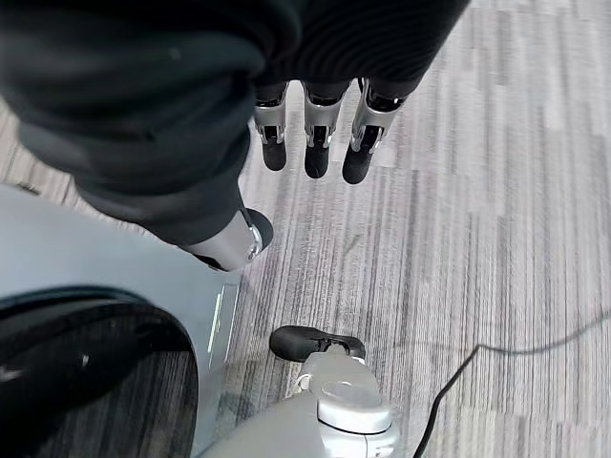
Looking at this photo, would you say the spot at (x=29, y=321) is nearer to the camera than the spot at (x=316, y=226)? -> yes
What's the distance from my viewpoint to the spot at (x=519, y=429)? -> 60.0 centimeters
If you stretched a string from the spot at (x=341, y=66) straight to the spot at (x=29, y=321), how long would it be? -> 19.8 centimeters
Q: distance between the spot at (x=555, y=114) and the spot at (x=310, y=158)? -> 85.6 centimeters
